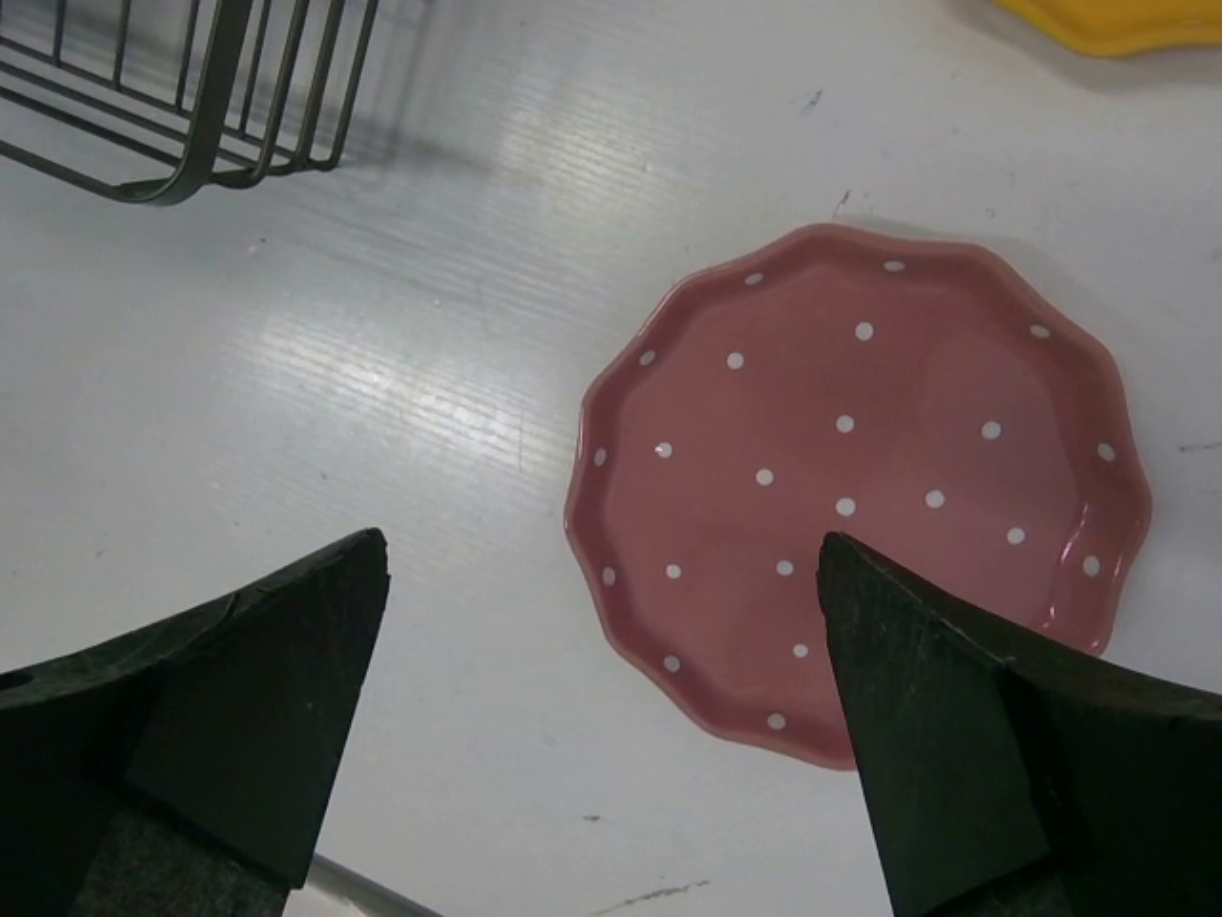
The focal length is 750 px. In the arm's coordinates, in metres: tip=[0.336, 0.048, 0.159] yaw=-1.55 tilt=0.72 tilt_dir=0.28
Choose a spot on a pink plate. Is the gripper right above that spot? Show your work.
Pink plate: pixel (881, 390)
Spot straight below the gripper: (698, 434)
Error right in the image ≈ 0.065 m
Error up in the image ≈ 0.018 m
Image right, in the arm's axes = (cos(yaw), sin(yaw)) = (cos(-1.55), sin(-1.55)) = (0.021, -1.000)
Image up, in the arm's axes = (-sin(yaw), cos(yaw)) = (1.000, 0.021)
Move = error right × image right + error up × image up = 0.065 × (0.021, -1.000) + 0.018 × (1.000, 0.021) = (0.019, -0.065) m
New position = tip + move = (0.336, 0.048) + (0.019, -0.065) = (0.355, -0.017) m
Length of the move = √(0.019² + (-0.065)²) = 0.068 m
Lined up (within 0.02 m)? 0.068 ≥ 0.02, so no
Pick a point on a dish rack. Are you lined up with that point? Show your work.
Dish rack: pixel (142, 100)
Spot straight below the gripper: (698, 434)
Error right in the image ≈ -0.228 m
Error up in the image ≈ 0.132 m
Image right, in the arm's axes = (cos(yaw), sin(yaw)) = (cos(-1.55), sin(-1.55)) = (0.021, -1.000)
Image up, in the arm's axes = (-sin(yaw), cos(yaw)) = (1.000, 0.021)
Move = error right × image right + error up × image up = -0.228 × (0.021, -1.000) + 0.132 × (1.000, 0.021) = (0.127, 0.231) m
New position = tip + move = (0.336, 0.048) + (0.127, 0.231) = (0.463, 0.279) m
Length of the move = √(0.127² + 0.231²) = 0.264 m
Lined up (within 0.02 m)? 0.264 ≥ 0.02, so no
